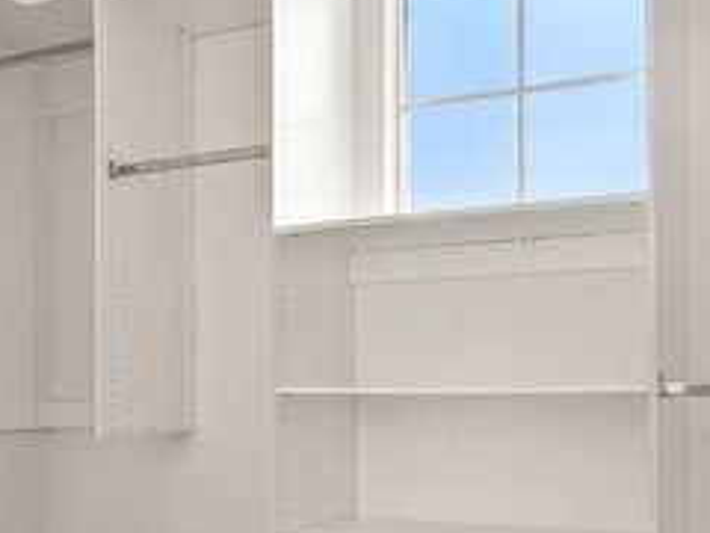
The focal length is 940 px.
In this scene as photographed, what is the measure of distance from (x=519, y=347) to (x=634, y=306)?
0.33 meters

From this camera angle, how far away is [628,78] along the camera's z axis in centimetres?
243

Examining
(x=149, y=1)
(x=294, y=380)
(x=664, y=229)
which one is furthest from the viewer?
(x=149, y=1)

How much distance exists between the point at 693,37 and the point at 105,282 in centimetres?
171

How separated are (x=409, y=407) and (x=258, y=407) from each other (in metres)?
0.54

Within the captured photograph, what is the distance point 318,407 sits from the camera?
99.3 inches

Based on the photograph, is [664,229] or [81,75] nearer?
[664,229]

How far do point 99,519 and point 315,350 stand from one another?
45.7 inches

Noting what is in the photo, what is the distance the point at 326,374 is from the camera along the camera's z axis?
8.39 feet

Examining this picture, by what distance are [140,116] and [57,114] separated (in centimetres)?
56

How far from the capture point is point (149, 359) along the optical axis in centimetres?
290

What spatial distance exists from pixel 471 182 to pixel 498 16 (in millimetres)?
457

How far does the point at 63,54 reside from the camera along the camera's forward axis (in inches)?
132

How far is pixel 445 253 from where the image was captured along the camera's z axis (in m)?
2.53

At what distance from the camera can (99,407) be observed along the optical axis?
2730 millimetres

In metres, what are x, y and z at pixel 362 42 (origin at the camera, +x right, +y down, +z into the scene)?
(0.04, -0.62, 2.80)

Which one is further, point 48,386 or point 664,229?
point 48,386

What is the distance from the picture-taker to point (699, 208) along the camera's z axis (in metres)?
2.22

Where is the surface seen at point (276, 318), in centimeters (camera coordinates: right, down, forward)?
(-19, 14, 241)

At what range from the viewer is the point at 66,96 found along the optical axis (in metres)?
3.38

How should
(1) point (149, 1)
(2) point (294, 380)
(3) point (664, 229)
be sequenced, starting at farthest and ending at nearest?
1. (1) point (149, 1)
2. (2) point (294, 380)
3. (3) point (664, 229)

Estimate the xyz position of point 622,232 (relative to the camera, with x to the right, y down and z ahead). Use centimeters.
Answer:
(66, -8, 227)
